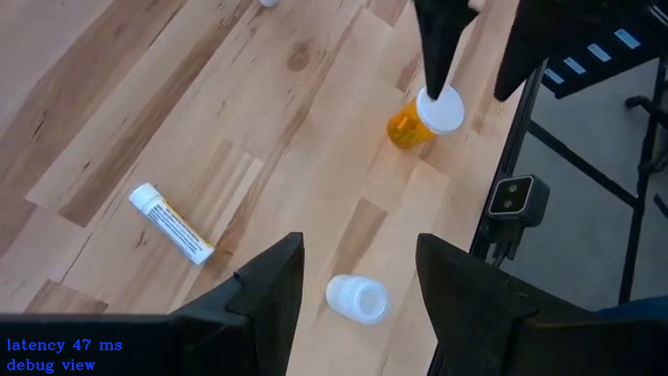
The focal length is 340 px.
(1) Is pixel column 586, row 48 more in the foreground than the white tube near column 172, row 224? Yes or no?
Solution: No
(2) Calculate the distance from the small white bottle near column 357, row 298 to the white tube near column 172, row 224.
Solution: 5.8 in
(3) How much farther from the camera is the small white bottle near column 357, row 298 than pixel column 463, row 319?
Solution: 6.6 in
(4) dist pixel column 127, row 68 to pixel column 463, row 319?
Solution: 12.3 in
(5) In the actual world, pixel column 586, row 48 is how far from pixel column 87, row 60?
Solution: 28.7 in
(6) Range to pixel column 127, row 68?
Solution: 10.9 in
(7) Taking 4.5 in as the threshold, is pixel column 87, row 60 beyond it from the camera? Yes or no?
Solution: Yes
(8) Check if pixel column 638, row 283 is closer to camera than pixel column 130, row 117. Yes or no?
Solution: No
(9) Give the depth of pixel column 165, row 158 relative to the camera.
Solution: 10.8 in
